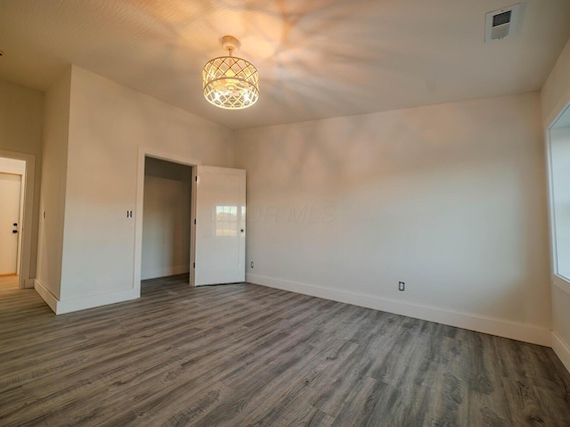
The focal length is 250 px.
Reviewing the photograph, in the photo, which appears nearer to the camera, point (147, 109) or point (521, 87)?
point (521, 87)

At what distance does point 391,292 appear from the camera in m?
3.44

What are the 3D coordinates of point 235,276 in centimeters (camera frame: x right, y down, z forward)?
(-93, 115, 452)

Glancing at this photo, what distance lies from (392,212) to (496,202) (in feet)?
3.50

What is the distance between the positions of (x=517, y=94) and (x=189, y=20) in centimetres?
349

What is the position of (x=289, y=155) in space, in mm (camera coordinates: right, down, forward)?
(57, -1004, 4338)

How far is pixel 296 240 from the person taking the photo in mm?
4224

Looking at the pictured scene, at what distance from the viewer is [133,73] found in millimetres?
2892

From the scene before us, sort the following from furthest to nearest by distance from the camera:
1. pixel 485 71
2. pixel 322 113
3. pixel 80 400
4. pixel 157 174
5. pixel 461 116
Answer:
pixel 157 174 > pixel 322 113 > pixel 461 116 > pixel 485 71 > pixel 80 400

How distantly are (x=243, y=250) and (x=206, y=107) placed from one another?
98.7 inches

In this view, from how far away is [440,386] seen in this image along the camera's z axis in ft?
6.17

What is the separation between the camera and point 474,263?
3021 mm

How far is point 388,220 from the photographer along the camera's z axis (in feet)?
11.5

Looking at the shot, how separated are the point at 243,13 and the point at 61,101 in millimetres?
2784

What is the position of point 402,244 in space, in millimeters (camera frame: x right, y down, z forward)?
(1548, 406, 3399)

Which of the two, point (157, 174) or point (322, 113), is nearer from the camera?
point (322, 113)

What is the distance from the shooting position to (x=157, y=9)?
6.27 feet

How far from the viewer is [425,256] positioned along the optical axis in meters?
3.27

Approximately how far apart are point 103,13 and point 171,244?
13.1 feet

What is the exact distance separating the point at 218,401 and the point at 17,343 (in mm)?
2035

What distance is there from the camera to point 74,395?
1522mm

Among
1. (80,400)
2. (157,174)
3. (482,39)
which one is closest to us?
(80,400)

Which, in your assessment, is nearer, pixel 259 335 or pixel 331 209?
pixel 259 335
